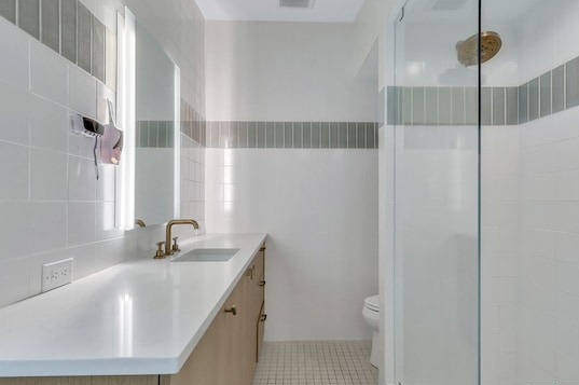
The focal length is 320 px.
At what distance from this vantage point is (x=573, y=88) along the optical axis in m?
1.68

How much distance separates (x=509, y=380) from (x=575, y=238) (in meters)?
1.03

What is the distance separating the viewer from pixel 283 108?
2.81 metres

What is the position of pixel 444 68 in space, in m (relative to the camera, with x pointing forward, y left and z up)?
(1.34, -0.65, 0.52)

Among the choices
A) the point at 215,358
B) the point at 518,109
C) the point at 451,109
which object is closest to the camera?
the point at 215,358

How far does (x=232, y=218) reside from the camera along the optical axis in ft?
9.09

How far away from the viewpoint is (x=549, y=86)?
1.84 meters

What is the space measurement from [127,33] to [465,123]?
155 cm

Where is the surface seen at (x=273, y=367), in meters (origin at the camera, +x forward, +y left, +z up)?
(2.29, 0.12, -1.28)

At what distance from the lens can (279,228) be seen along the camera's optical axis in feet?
9.08

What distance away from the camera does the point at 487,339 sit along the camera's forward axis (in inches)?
79.7

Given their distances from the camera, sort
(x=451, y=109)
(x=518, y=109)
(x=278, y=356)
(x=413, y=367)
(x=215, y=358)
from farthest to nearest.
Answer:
(x=278, y=356)
(x=518, y=109)
(x=413, y=367)
(x=451, y=109)
(x=215, y=358)

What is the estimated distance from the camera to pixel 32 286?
960mm

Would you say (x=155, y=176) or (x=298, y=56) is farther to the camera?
(x=298, y=56)

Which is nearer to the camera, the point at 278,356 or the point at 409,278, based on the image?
the point at 409,278

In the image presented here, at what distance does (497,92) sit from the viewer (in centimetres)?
209

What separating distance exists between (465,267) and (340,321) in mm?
1774

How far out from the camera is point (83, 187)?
120cm

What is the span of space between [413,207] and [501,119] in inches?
41.5

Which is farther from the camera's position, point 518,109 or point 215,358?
point 518,109

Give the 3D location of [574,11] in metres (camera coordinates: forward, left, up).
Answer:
(1.69, -1.50, 0.95)

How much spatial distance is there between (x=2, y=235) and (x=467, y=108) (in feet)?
5.03

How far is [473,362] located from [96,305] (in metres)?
1.24
